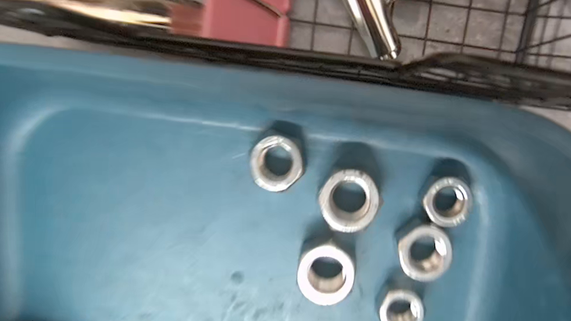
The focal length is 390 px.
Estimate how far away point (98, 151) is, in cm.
17.9
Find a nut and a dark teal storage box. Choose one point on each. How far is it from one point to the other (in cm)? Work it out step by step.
Nut: at (427, 268), depth ≈ 17.0 cm
Dark teal storage box: at (55, 251), depth ≈ 18.9 cm
Difference across the image ≈ 17.4 cm
Depth difference = 18.9 - 17.0 = 1.9 cm
Total distance = √(difference across the image² + depth difference²) = √(17.4² + 1.9²) = 17.5 cm
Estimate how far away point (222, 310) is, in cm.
18.8
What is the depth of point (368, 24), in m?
0.156
